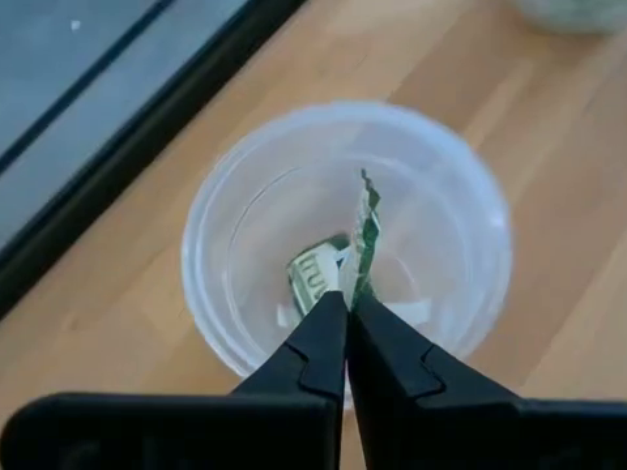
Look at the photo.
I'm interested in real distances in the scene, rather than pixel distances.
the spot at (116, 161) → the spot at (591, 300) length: 27 cm
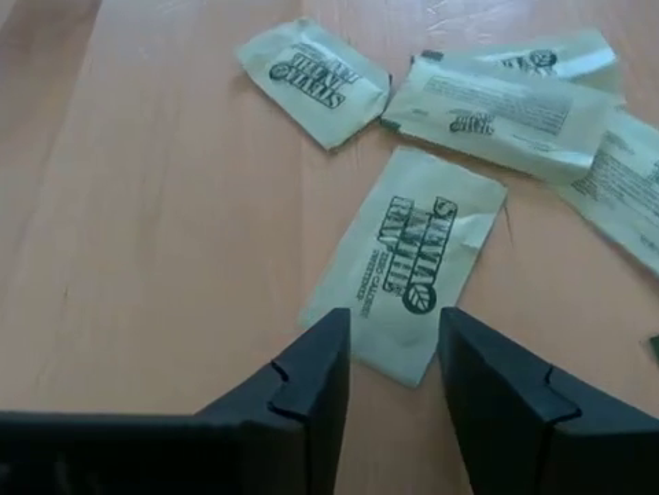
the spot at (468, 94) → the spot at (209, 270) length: 10 cm
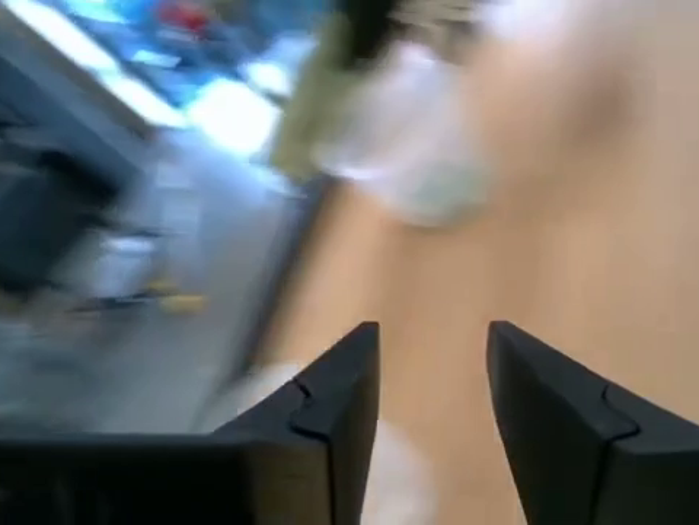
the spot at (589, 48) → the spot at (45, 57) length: 388 cm
